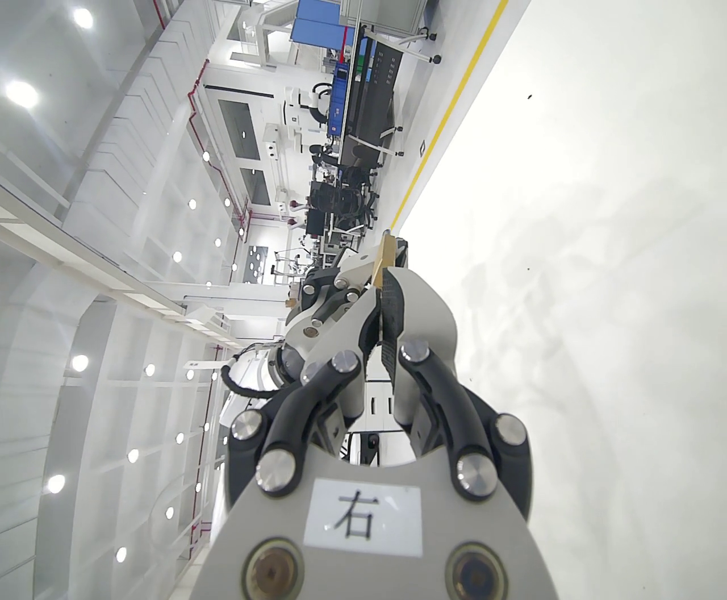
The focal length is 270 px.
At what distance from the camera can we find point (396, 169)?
3.32 meters

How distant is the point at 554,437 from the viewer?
0.21 meters

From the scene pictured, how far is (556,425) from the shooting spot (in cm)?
21.3

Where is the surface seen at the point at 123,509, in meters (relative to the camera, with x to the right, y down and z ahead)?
(-3.504, 3.262, 3.427)

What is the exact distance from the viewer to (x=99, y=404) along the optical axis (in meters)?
3.19

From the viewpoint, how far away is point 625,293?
167mm

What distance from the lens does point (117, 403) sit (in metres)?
3.50

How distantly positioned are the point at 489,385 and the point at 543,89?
29.5 centimetres

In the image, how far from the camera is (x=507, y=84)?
0.933 ft

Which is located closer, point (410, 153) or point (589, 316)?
point (589, 316)

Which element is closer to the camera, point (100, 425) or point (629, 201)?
point (629, 201)

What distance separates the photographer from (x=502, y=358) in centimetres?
28.1

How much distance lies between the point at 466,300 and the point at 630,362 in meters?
0.20

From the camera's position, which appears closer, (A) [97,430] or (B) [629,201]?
(B) [629,201]

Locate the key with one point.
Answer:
(387,255)

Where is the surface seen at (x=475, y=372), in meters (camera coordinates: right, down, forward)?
(0.132, 0.108, 0.327)

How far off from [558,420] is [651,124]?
21.5cm

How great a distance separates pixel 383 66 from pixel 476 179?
273.8cm
